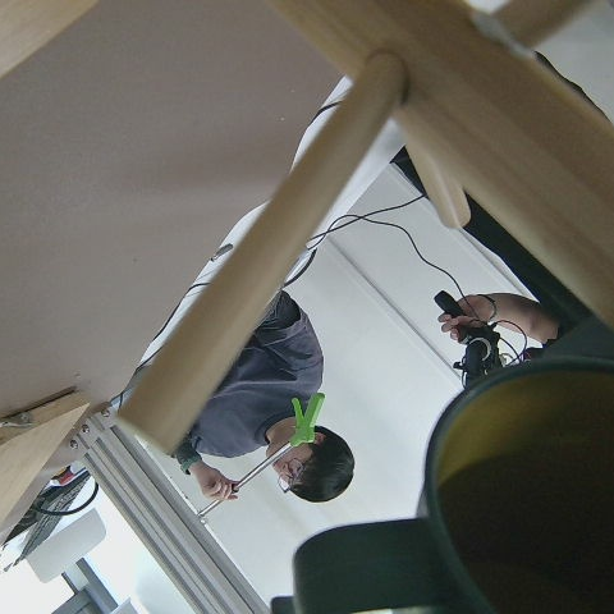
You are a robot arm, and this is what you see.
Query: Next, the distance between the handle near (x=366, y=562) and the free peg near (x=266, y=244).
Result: 6.3 cm
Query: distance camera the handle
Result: 11.3 cm
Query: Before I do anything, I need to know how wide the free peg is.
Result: 1.0 cm
